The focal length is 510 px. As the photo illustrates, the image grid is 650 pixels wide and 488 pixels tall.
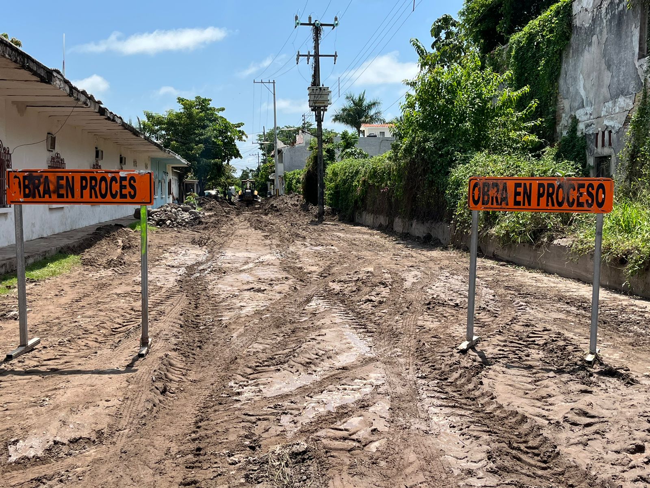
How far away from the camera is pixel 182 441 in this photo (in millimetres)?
3342

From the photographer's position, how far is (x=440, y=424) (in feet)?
11.6

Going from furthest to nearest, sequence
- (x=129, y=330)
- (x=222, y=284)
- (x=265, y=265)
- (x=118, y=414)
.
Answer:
1. (x=265, y=265)
2. (x=222, y=284)
3. (x=129, y=330)
4. (x=118, y=414)

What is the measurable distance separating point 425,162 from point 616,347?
11604 mm

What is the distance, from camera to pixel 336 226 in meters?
23.2

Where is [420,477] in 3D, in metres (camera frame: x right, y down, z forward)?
(0.54, 1.32, 2.91)

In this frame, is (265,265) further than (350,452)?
Yes

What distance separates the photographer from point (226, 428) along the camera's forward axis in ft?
11.5

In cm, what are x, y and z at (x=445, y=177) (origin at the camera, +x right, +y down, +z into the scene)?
(354, -195, 1519)

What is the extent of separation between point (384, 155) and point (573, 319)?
15.5 meters

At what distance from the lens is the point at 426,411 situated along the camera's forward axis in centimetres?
376

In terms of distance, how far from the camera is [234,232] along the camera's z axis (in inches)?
737

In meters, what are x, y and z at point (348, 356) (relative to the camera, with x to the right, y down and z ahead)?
(0.23, 1.10, 5.03)

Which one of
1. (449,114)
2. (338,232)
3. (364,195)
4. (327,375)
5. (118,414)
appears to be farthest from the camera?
(364,195)

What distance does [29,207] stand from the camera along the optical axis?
1204cm

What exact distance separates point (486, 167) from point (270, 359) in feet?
31.7

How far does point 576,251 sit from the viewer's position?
8828mm

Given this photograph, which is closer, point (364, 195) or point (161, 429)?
point (161, 429)

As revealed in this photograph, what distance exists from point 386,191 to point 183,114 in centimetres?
3015

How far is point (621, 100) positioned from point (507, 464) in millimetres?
13385

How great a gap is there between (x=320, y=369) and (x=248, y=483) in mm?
1894

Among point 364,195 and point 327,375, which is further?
point 364,195

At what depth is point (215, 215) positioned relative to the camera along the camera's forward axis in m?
27.8
